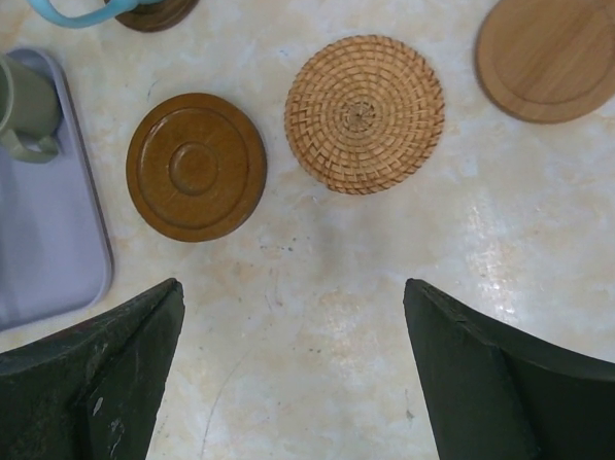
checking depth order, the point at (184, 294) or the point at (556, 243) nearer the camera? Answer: the point at (556, 243)
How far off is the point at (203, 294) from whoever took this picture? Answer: around 30.7 cm
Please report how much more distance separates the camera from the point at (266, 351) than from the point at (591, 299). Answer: around 4.6 cm
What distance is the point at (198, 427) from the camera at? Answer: around 31.1 cm
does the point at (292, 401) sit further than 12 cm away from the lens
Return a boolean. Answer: true
